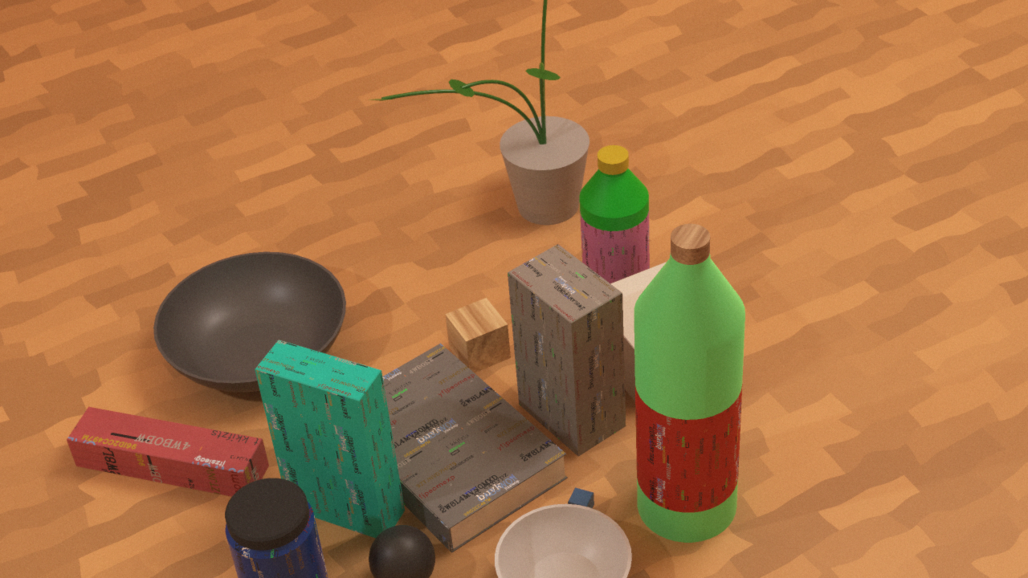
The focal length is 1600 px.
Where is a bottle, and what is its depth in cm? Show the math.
Position in the image: (688, 392)
Opposite edges: (635, 383), (741, 383)
Size in pixels = 741 - 635 = 106 px
Real size ≈ 8.5 cm
Depth = focal length × real size / size in pixels = 1600 × 8.5 / 106 = 128.3 cm
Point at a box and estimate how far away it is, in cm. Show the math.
Position in the image: (167, 452)
Opposite edges: (70, 435), (266, 471)
Size in pixels = √((266 - 70)² + (471 - 435)²) = 199 px
Real size ≈ 18.6 cm
Depth = focal length × real size / size in pixels = 1600 × 18.6 / 199 = 149.5 cm
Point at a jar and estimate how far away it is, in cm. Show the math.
Position in the image: (273, 531)
Opposite edges: (228, 543), (315, 523)
Size in pixels = √((315 - 228)² + (543 - 523)²) = 89 px
Real size ≈ 7.1 cm
Depth = focal length × real size / size in pixels = 1600 × 7.1 / 89 = 127.6 cm
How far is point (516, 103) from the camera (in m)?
1.90
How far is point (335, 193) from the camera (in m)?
1.79
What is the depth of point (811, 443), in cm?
147.0
